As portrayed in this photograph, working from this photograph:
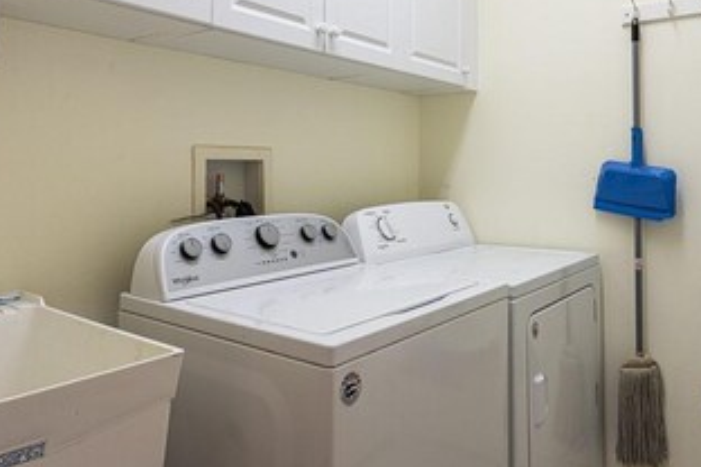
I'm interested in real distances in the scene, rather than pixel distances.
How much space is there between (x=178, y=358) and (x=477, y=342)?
723mm

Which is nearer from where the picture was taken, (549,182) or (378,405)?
(378,405)

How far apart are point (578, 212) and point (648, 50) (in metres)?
0.64

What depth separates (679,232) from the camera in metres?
1.96

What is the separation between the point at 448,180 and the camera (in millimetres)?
2523

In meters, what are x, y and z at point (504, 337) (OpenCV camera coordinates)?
(0.40, 0.26, 1.53)

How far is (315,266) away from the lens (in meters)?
1.78

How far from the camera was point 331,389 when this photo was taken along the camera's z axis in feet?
3.48

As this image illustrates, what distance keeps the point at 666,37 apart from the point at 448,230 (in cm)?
105

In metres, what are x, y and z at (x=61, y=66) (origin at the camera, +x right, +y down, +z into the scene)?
(-0.69, -0.41, 1.46)

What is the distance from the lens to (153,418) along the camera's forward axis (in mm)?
980

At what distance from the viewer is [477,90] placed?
7.86 feet

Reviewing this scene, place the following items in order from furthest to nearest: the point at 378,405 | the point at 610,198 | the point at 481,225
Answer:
the point at 481,225 → the point at 610,198 → the point at 378,405

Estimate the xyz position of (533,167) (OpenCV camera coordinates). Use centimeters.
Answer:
(73, -27, 227)

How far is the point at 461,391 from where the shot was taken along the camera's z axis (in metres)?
1.37

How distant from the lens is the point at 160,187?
1.68 metres

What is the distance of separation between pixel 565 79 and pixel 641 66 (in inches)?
11.1

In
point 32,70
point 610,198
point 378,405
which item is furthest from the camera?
point 610,198

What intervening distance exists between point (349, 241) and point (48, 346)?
0.91m

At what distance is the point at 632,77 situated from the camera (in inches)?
77.5

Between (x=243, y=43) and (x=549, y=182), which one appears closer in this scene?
(x=243, y=43)

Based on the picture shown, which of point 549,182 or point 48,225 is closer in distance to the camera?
point 48,225

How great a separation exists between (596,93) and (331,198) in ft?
3.50
